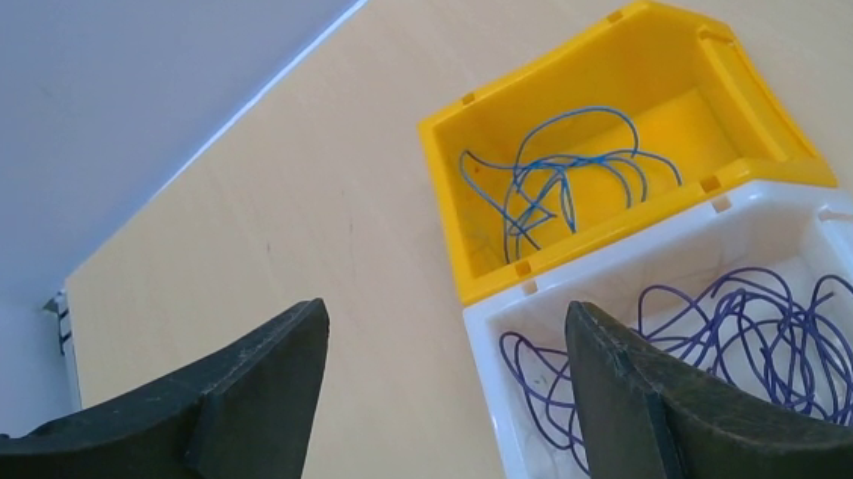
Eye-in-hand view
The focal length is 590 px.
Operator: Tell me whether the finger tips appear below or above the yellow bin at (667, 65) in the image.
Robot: Below
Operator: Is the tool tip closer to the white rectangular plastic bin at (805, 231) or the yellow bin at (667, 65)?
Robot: The white rectangular plastic bin
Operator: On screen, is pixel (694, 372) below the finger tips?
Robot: Yes
